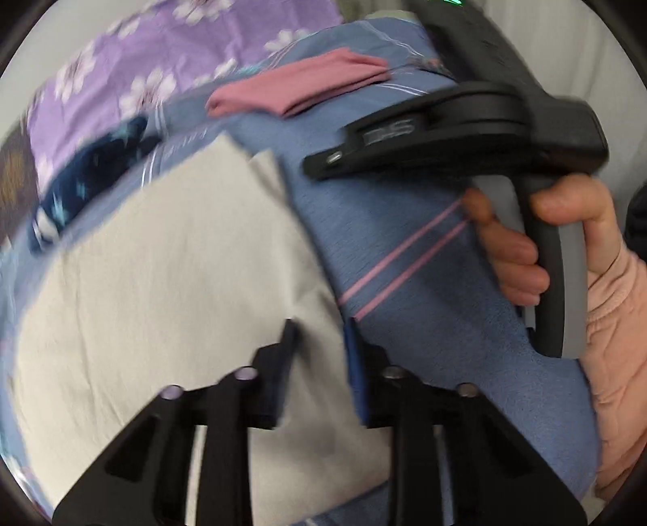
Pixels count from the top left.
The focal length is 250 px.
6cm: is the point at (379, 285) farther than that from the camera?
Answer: yes
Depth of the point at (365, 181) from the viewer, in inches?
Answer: I'd say 6.4in.
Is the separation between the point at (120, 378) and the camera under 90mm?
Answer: no
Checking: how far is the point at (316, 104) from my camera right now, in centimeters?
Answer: It's 22.7cm away.
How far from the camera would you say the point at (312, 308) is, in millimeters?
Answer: I'd estimate 122mm.
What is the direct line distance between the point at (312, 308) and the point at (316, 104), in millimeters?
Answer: roughly 217mm
